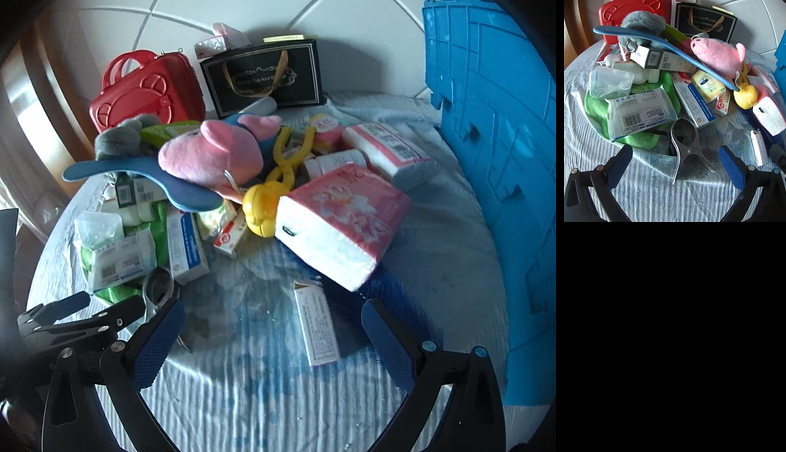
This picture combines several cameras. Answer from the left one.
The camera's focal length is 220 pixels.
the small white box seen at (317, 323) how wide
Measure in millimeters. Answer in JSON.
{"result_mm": 27}
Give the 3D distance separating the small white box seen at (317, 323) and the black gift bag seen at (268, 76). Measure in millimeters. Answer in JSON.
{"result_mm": 505}
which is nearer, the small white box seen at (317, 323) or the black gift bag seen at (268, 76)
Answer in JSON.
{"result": "small white box"}
